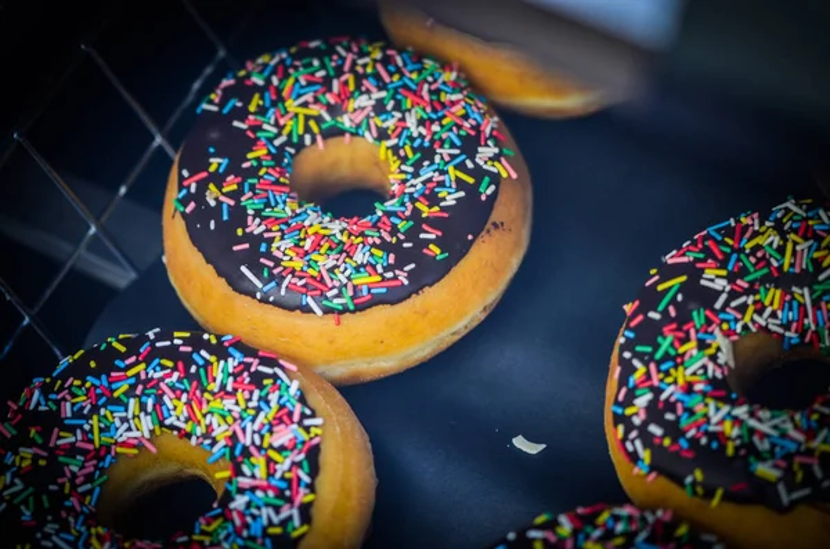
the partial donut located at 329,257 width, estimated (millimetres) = 90
